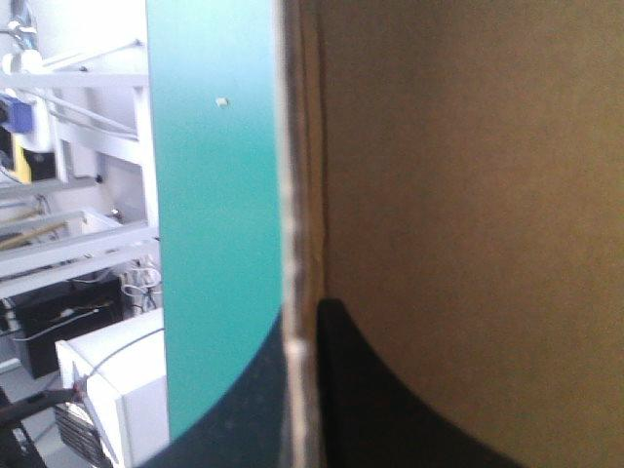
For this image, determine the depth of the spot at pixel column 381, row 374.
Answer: 0.3ft.
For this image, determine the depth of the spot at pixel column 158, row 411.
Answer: 5.1ft.
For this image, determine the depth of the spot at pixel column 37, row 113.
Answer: 8.6ft.
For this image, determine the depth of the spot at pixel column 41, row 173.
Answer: 9.2ft.
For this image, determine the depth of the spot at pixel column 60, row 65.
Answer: 8.0ft.
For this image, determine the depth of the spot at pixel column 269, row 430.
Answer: 0.2ft.
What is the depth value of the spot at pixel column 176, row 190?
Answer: 1.6ft.
